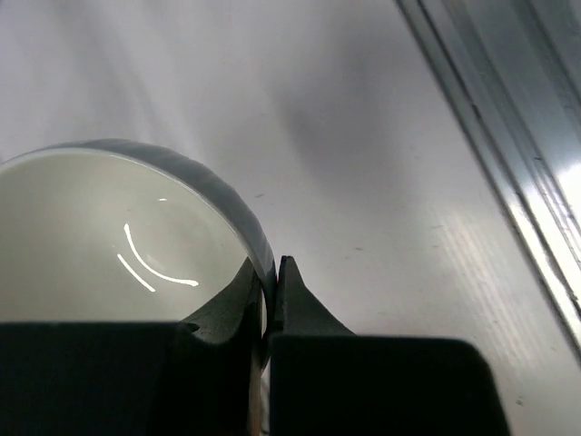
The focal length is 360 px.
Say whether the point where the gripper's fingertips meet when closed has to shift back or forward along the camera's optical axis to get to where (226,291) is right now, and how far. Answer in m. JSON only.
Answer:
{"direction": "back", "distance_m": 0.048}

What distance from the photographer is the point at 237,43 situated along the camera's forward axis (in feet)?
1.048

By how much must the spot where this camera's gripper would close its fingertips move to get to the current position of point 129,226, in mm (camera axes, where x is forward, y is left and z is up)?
(12, 67, 15)

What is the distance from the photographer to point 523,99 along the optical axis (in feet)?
0.713

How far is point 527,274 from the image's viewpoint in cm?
23.8

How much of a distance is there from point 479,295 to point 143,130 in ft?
1.249

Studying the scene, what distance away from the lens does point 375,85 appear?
0.264 metres

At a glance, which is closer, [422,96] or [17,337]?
[17,337]

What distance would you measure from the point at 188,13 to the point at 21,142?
430 millimetres

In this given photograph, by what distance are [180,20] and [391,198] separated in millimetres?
271

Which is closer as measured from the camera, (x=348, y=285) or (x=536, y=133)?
(x=536, y=133)

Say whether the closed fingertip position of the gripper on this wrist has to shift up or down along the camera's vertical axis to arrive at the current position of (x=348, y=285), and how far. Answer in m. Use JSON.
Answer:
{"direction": "down", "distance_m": 0.040}

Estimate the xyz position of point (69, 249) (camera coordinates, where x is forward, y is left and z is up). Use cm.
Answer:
(15.4, 9.6, -1.3)

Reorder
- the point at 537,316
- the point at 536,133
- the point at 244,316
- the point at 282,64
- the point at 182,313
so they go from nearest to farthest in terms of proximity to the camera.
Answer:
the point at 244,316, the point at 182,313, the point at 536,133, the point at 537,316, the point at 282,64

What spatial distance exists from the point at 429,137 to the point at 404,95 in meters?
0.035

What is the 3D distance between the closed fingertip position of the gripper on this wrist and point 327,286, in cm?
18.6

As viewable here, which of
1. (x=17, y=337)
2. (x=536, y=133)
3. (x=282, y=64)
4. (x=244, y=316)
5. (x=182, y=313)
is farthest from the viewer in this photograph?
(x=282, y=64)

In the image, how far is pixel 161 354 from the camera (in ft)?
0.108

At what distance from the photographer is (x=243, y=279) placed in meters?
0.112

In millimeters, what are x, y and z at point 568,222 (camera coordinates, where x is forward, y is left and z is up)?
(219, -174, -2)

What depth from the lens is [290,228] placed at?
13.11 inches

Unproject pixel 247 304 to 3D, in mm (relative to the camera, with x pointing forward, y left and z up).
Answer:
(91, 11, -22)

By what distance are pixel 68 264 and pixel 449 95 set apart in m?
0.247

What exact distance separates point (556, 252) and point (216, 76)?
0.311 m

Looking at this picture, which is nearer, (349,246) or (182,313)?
(182,313)

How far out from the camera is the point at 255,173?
1.117 ft

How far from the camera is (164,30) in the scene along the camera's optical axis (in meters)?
0.363
